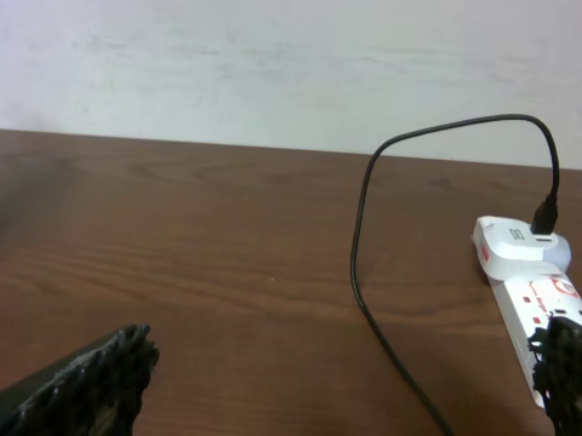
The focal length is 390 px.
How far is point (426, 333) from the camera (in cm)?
30.8
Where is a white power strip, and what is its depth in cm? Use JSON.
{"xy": [524, 258], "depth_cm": 31.9}
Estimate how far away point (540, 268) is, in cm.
32.1
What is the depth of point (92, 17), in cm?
54.9
